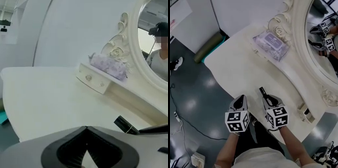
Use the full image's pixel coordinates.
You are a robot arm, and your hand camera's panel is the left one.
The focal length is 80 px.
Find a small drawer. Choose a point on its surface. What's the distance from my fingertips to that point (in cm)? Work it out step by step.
Where the fingertips would meet: pixel (91, 124), depth ~ 11.0 cm
Small drawer: pixel (93, 80), depth ~ 34.2 cm
Forward = object depth - fingertip depth = 34.2 - 11.0 = 23.2 cm
Right of the fingertips ~ 2.4 cm
Down from the fingertips ~ -8.4 cm
Distance = sqrt(forward**2 + right**2 + down**2) = sqrt(23.2**2 + 2.4**2 + (-8.4)**2) = 24.8 cm
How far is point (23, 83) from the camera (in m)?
0.204
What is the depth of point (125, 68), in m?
0.278
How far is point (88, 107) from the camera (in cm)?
23.1
